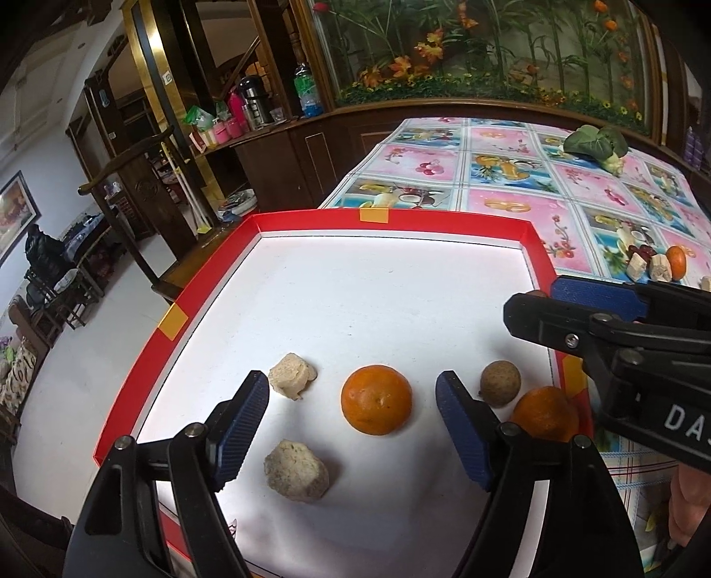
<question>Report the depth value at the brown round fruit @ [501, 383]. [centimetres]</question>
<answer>10.8 cm</answer>
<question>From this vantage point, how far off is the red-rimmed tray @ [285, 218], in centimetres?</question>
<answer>24.4 cm</answer>
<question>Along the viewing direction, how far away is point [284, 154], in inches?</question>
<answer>49.5 in</answer>
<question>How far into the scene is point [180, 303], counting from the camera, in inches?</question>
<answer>7.0 in</answer>
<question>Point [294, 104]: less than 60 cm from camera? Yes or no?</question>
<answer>No</answer>
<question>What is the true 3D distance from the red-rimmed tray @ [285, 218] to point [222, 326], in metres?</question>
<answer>0.116 m</answer>
